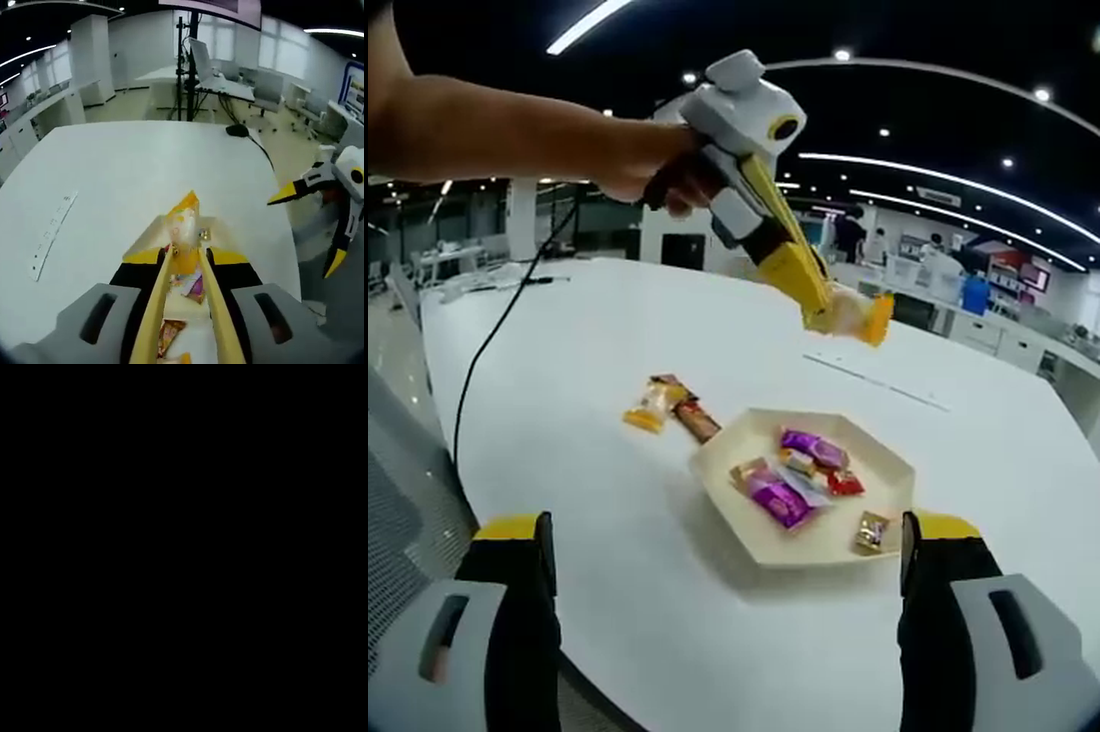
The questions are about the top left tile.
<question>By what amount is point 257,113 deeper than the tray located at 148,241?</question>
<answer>238.6cm.</answer>
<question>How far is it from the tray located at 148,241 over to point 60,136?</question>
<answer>80.9cm.</answer>
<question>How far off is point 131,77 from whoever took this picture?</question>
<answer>362.0cm.</answer>
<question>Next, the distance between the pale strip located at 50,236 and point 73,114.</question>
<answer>282.0cm.</answer>
